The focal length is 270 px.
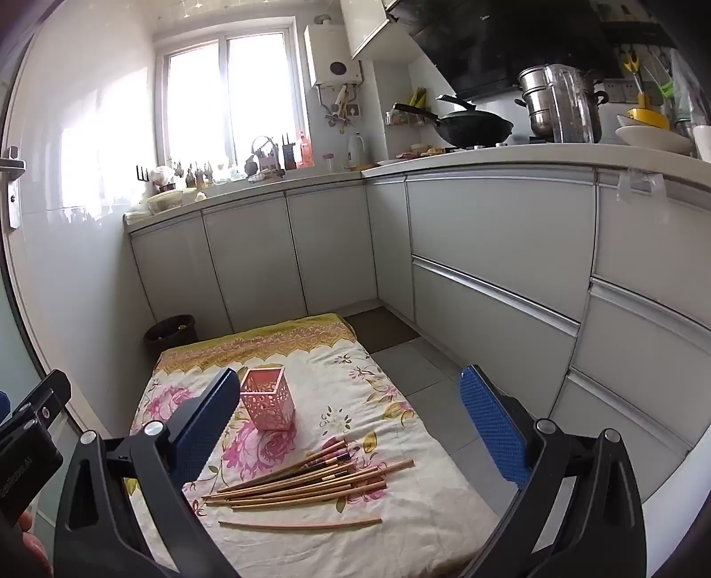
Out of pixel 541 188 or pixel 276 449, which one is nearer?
pixel 276 449

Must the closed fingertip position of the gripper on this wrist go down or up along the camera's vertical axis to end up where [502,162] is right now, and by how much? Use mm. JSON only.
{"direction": "up", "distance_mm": 349}

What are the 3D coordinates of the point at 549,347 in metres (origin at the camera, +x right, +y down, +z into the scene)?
(0.486, 0.131, 0.530)

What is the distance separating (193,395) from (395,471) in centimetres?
50.1

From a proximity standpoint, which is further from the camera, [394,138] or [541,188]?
[394,138]

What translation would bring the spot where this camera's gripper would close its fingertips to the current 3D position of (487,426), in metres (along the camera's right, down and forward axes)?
(0.049, 0.012, -0.046)

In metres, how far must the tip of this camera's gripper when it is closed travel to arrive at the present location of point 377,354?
1.094

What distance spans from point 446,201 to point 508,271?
0.997ft

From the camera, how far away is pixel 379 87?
1.371 metres

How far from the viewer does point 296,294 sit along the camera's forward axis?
137.1cm

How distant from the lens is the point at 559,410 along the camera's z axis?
1.665ft

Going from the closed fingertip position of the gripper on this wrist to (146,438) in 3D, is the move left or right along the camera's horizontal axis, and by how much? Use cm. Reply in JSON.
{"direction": "left", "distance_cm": 6.2}

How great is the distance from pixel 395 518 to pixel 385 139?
176.0cm

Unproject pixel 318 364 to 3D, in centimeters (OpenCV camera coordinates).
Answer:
(-7.9, 17.1, 65.1)

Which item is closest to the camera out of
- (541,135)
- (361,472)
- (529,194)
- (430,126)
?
(361,472)

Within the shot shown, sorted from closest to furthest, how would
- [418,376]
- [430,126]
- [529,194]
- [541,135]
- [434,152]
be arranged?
1. [529,194]
2. [541,135]
3. [418,376]
4. [434,152]
5. [430,126]

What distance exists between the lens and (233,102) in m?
1.460

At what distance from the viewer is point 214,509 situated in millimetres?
289

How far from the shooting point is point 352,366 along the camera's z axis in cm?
62.7

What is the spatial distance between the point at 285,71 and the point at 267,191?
47.97 inches

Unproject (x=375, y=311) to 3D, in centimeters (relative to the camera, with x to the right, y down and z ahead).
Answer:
(14.2, 9.9, 158.3)

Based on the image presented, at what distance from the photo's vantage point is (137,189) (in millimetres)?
1089

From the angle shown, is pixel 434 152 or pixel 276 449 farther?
pixel 434 152

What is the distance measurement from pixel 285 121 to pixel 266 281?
3.953ft

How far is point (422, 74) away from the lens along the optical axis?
1288 millimetres

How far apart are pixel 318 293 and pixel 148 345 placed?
879 mm

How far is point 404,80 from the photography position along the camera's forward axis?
1.392m
